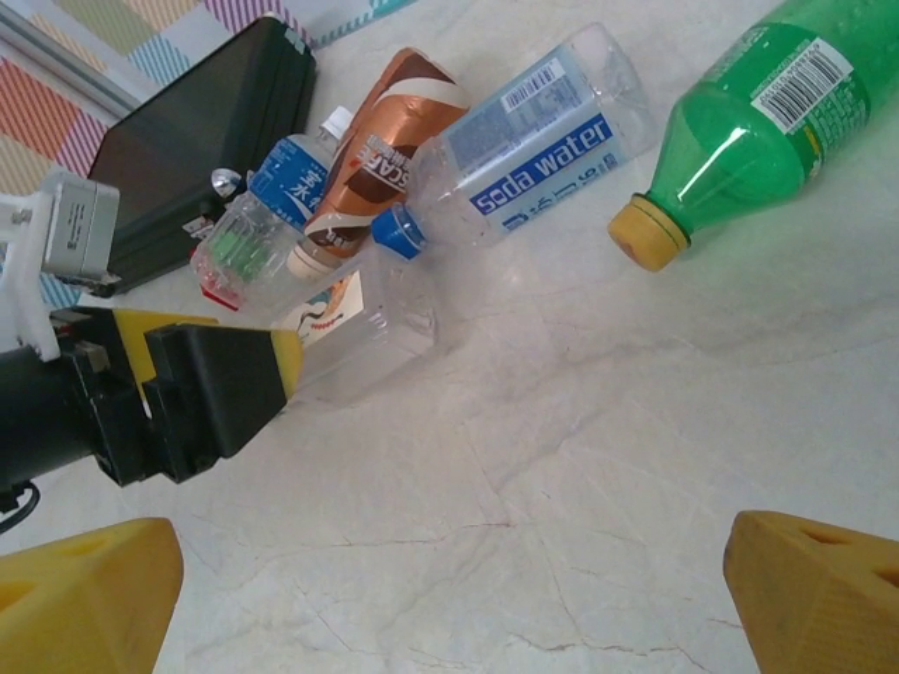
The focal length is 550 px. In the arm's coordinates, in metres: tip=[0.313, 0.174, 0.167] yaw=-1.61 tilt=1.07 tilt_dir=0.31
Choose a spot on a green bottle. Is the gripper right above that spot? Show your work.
Green bottle: pixel (804, 80)
Spot straight below the gripper: (669, 598)
Error right in the picture ≈ 0.094 m
Error up in the picture ≈ 0.160 m
Picture right, in the arm's axes = (cos(yaw), sin(yaw)) = (cos(-1.61), sin(-1.61)) = (-0.039, -0.999)
Picture up, in the arm's axes = (-sin(yaw), cos(yaw)) = (0.999, -0.039)
Move = error right * picture right + error up * picture up = 0.094 * (-0.039, -0.999) + 0.160 * (0.999, -0.039) = (0.156, -0.100) m
Target = tip + move = (0.313, 0.174) + (0.156, -0.100) = (0.469, 0.074) m
Distance to move = sqrt(0.156^2 + (-0.100)^2) = 0.185 m
Lined up (within 0.02 m)? 0.185 >= 0.02, so no
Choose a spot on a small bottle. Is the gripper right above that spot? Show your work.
Small bottle: pixel (572, 118)
Spot straight below the gripper: (669, 598)
Error right in the picture ≈ 0.010 m (as if seen from straight overhead; perspective puts the point's pixel left of the landing spot)
Error up in the picture ≈ 0.201 m
Picture right, in the arm's axes = (cos(yaw), sin(yaw)) = (cos(-1.61), sin(-1.61)) = (-0.039, -0.999)
Picture up, in the arm's axes = (-sin(yaw), cos(yaw)) = (0.999, -0.039)
Move = error right * picture right + error up * picture up = 0.010 * (-0.039, -0.999) + 0.201 * (0.999, -0.039) = (0.200, -0.018) m
Target = tip + move = (0.313, 0.174) + (0.200, -0.018) = (0.513, 0.156) m
Distance to move = sqrt(0.200^2 + (-0.018)^2) = 0.201 m
Lined up (within 0.02 m)? 0.201 >= 0.02, so no
